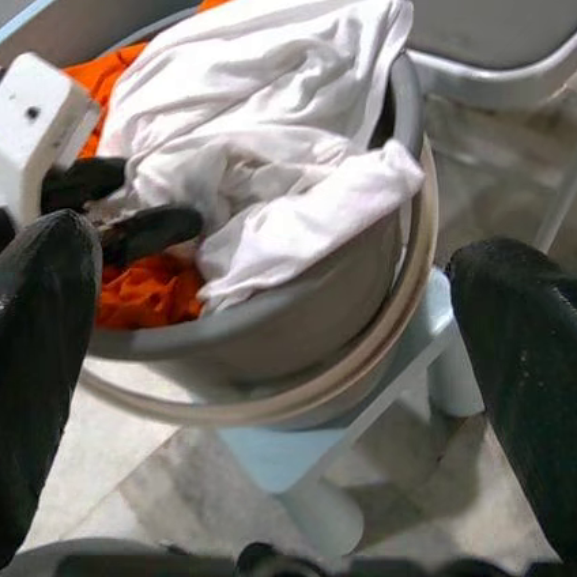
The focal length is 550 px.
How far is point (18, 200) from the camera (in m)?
0.260
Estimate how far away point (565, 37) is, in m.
0.539
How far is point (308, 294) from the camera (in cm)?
28.6
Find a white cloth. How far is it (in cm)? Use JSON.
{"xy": [242, 114], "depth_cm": 35.8}
